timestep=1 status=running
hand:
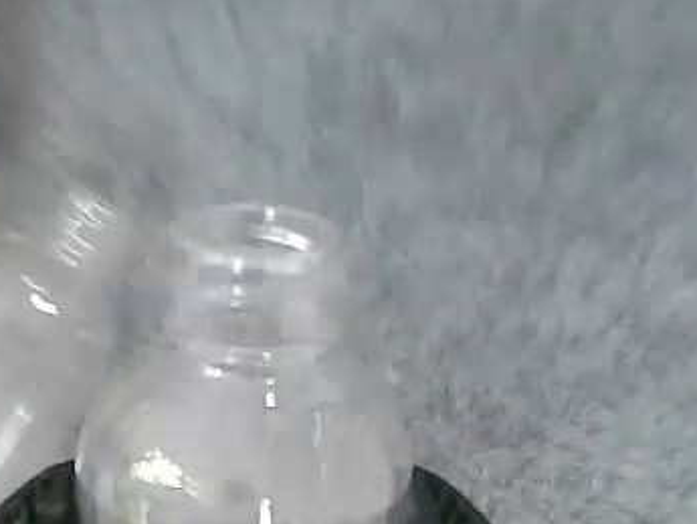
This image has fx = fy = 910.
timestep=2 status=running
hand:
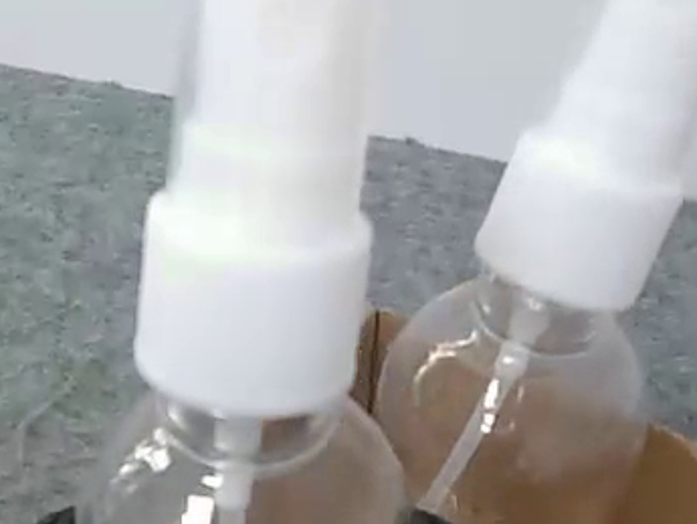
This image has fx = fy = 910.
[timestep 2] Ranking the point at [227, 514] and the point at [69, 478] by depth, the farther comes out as the point at [69, 478].
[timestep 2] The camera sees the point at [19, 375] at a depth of 25.4 cm.
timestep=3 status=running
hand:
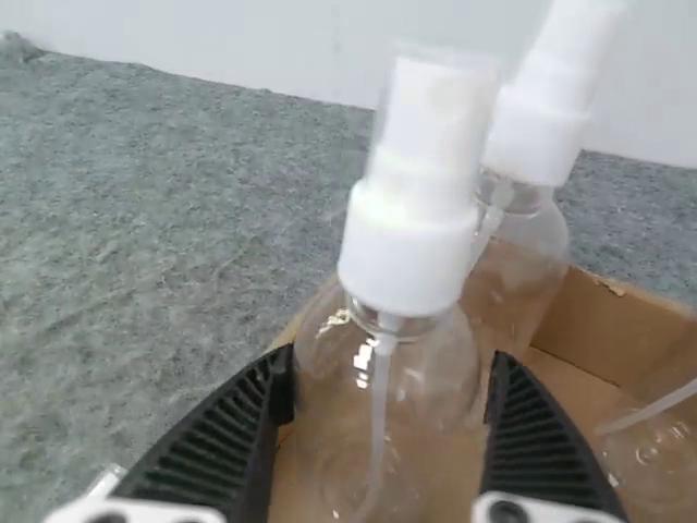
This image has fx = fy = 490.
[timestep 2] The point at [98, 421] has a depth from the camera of 24.4 cm.
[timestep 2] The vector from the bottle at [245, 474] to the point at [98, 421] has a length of 15.2 cm.
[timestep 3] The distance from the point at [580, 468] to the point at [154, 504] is 7.1 cm.
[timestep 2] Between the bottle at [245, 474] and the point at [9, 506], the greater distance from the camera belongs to the point at [9, 506].
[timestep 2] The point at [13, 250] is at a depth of 29.5 cm.
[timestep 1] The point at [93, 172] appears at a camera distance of 20.9 cm.
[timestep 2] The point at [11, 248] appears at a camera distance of 29.6 cm.
